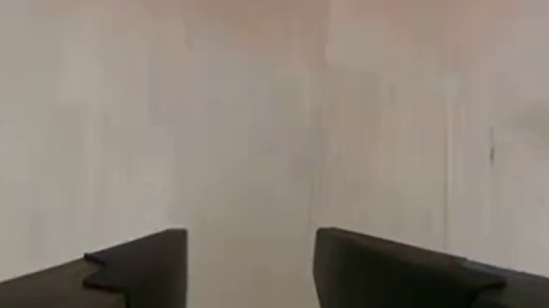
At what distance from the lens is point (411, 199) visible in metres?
0.206

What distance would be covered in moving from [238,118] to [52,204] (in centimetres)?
7.5

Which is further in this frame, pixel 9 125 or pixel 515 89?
pixel 515 89

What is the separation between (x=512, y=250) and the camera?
0.677ft

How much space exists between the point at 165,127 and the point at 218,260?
0.172 ft

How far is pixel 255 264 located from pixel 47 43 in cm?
11.4

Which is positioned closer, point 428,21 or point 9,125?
point 9,125

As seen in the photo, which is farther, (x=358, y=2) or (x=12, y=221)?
(x=358, y=2)

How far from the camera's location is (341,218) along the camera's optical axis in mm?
202

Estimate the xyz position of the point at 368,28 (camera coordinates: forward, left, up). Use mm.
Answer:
(217, -35, 47)

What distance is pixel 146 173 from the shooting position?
0.656 feet

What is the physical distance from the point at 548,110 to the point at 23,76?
0.196 m

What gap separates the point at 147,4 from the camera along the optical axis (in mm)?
210

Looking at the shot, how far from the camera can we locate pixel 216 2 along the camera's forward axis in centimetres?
21.3

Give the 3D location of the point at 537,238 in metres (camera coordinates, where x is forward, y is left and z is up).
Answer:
(0.208, -0.092, -0.030)

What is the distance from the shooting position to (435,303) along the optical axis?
7.0 cm

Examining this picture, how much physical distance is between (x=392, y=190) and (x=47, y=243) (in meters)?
0.126

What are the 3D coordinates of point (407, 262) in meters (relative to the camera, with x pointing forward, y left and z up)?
(0.077, -0.018, -0.015)

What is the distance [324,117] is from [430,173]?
4.3cm

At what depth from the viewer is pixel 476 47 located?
0.724 ft

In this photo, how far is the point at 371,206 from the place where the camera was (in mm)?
204
